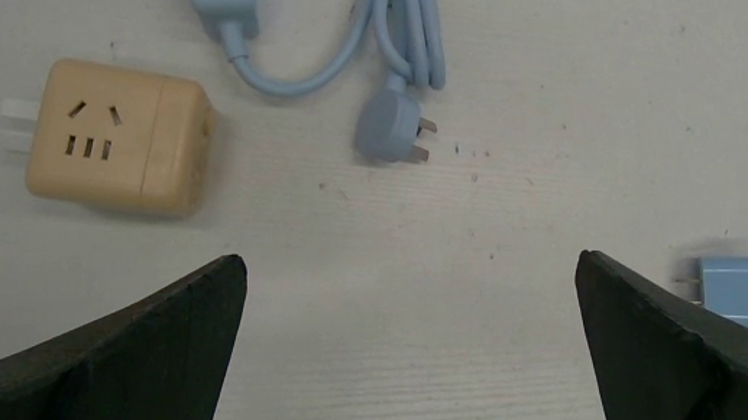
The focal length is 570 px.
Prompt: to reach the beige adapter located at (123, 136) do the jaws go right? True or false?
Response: False.

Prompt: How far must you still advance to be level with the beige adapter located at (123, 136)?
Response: 0.077 metres.

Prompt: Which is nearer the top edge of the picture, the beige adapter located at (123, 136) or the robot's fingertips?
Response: The beige adapter located at (123, 136).

